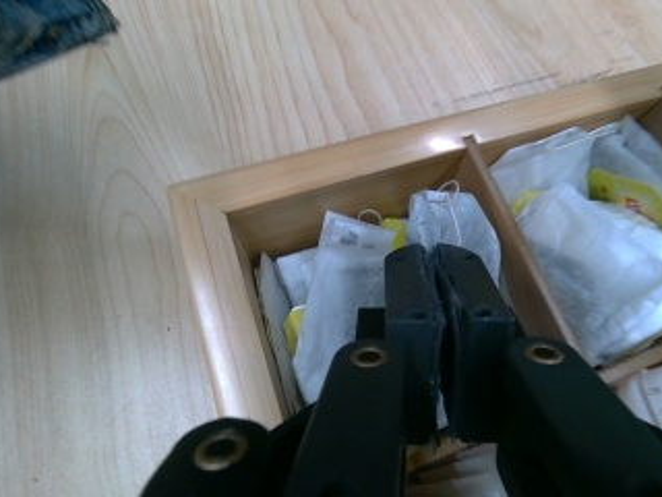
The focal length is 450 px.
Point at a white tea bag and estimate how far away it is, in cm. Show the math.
Pixel: (449, 220)
Opposite edges: (409, 204), (500, 245)
Size in the image = sqrt((500 - 409)**2 + (245 - 204)**2) = 100 px
True size ~ 2.3 cm
Distance from the camera = focal length * true size / size in the image = 450 * 2.3 / 100 = 10.3 cm
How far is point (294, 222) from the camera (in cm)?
12.4
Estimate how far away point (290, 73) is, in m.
0.222
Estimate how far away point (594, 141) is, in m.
0.140
